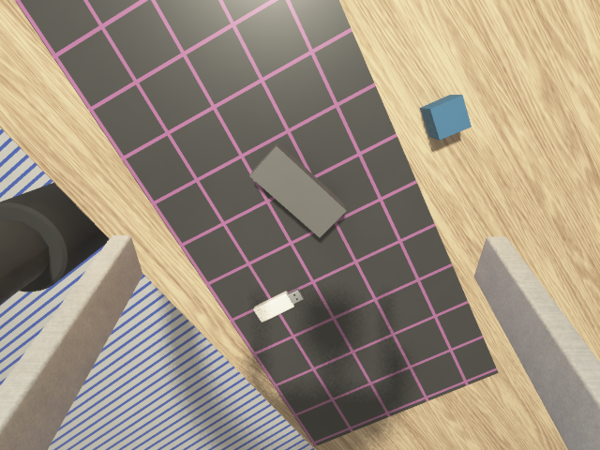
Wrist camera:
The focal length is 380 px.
Weighing the block at <298, 190> against the USB stick at <277, 305>, the one closer to the hand is the block.
The side offset from the fingertips to the block at <445, 116> works out to 11 cm right.
I need to move sideways to line up with the surface at <339, 375>, and the move is 4 cm right.
